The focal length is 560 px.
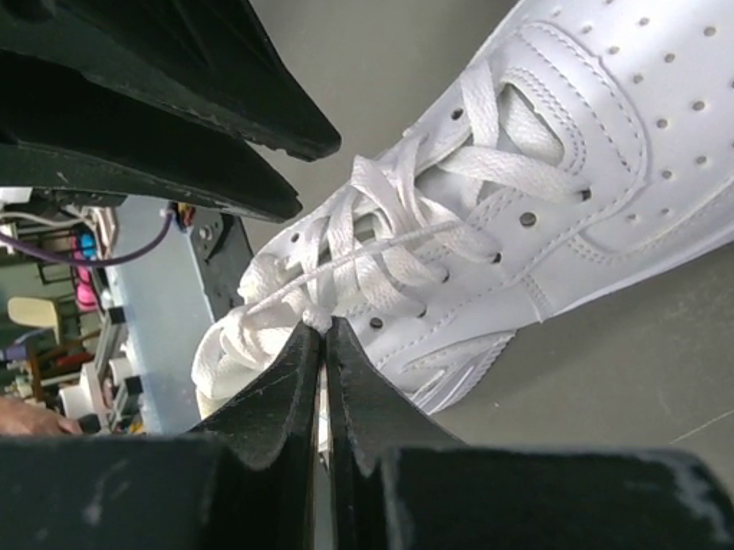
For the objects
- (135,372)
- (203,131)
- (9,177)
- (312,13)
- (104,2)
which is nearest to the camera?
(104,2)

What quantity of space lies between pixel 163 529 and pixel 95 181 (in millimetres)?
143

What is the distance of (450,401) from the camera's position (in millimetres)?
270

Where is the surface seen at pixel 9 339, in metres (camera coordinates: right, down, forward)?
(-3.274, 0.594, 4.983)

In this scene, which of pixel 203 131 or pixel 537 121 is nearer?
pixel 537 121

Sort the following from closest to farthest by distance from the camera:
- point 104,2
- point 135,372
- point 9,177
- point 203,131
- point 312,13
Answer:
1. point 104,2
2. point 9,177
3. point 203,131
4. point 312,13
5. point 135,372

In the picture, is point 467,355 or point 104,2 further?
point 467,355

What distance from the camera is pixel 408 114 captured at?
27.7 cm

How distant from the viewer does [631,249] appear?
0.14 meters

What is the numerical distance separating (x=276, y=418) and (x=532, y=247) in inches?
3.30

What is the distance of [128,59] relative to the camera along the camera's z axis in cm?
12.1

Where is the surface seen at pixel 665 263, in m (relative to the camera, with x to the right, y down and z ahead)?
(0.081, -0.003, 0.156)

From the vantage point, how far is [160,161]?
15.0 centimetres

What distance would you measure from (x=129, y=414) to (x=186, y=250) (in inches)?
18.42

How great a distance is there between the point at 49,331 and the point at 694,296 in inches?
224.81

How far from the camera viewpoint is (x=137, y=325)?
33.15 inches

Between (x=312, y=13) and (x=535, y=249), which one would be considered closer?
(x=535, y=249)

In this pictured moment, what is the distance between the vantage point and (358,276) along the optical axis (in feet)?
0.53

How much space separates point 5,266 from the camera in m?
5.04

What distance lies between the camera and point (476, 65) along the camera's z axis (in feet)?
0.48

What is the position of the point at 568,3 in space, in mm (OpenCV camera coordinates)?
(49, -66, 136)

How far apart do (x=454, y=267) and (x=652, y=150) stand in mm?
53
